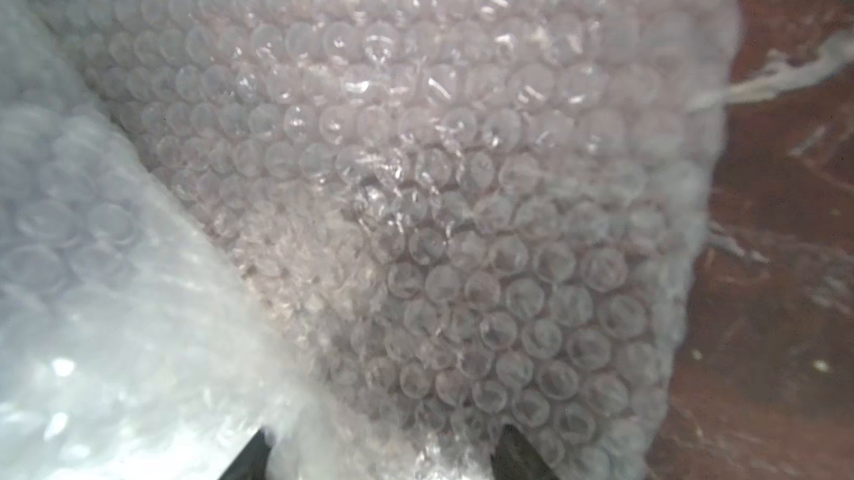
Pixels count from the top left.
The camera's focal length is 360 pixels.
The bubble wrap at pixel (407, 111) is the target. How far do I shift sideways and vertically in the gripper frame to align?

0.5 centimeters right, 7.5 centimeters up

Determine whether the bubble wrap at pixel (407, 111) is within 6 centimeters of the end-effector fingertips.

nope

